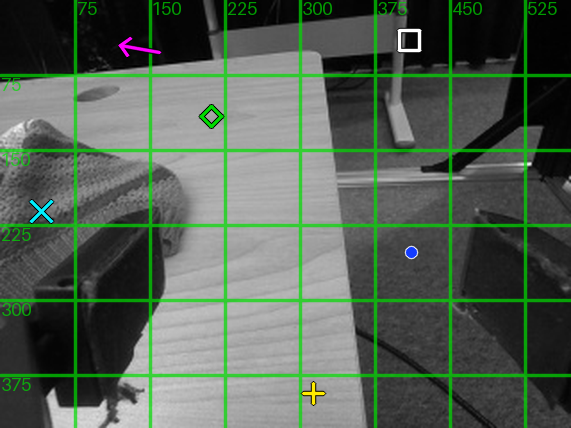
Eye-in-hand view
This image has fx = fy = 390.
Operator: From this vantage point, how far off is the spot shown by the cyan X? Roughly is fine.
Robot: Roughly 19 centimeters.
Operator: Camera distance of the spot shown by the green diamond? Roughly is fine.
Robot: It's about 34 centimeters away.
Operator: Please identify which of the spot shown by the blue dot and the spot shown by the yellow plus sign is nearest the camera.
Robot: The spot shown by the yellow plus sign is closer.
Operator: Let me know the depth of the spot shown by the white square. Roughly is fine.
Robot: I'd say 195 centimeters.
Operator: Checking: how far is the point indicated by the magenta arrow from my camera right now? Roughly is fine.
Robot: Estimated at 171 centimeters.
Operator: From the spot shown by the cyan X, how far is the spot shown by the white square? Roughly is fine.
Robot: They're about 211 centimeters apart.
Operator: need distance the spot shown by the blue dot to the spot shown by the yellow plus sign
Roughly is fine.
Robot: My estimate is 94 centimeters.
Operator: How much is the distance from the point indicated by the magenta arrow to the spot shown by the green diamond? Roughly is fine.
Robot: It comes to 167 centimeters.
